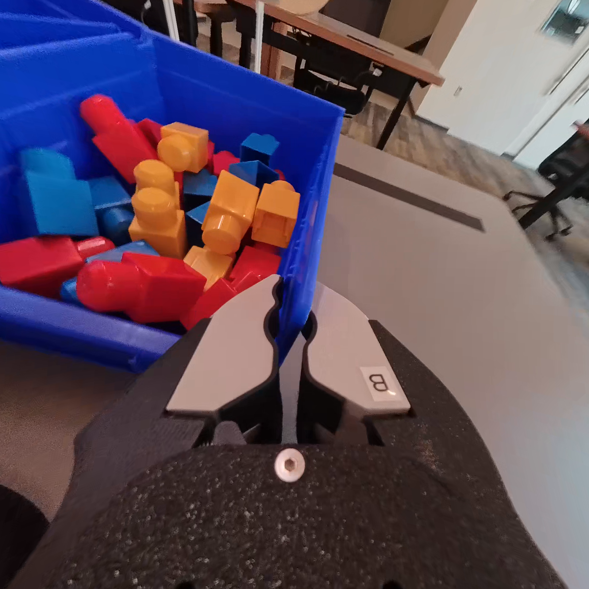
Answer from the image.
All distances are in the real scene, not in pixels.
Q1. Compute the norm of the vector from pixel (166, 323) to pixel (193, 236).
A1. roughly 7.6 centimetres

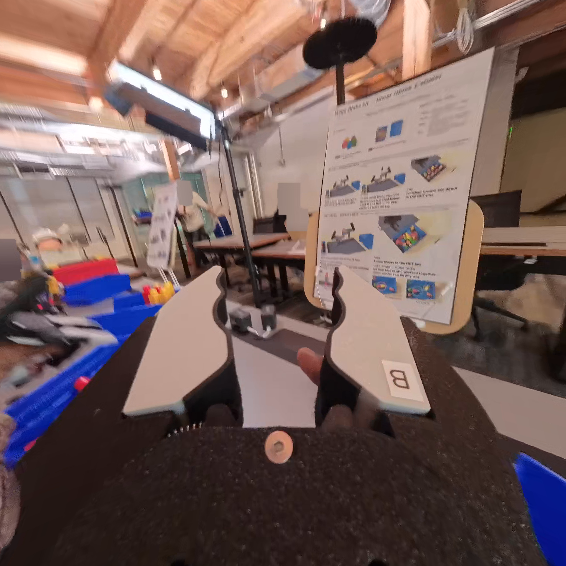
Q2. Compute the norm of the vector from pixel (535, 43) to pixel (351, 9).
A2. roughly 424.6 centimetres

